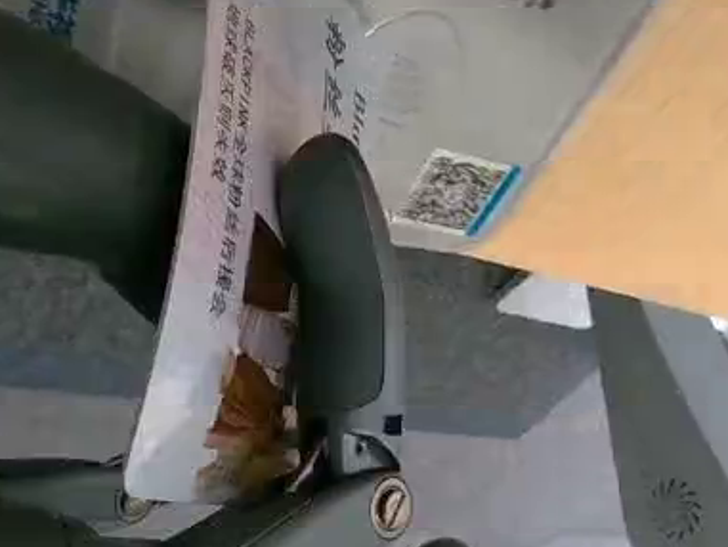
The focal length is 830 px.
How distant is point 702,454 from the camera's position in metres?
1.154

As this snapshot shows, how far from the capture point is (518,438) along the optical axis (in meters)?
1.949

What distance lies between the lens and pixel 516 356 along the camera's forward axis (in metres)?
1.676

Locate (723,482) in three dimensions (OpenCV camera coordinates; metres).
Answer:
(0.487, 0.285, 1.117)

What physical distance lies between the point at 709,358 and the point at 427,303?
1.535ft

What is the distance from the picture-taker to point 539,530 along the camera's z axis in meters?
2.422

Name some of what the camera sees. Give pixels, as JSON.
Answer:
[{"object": "white printed card", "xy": [255, 173]}]

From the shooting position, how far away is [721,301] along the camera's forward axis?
1.055 ft

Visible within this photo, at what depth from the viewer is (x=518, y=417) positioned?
1.863 metres

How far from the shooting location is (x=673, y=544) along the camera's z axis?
3.834 feet

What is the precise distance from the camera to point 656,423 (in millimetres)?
1226

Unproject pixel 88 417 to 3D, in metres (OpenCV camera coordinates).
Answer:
(-0.538, 0.282, 1.575)
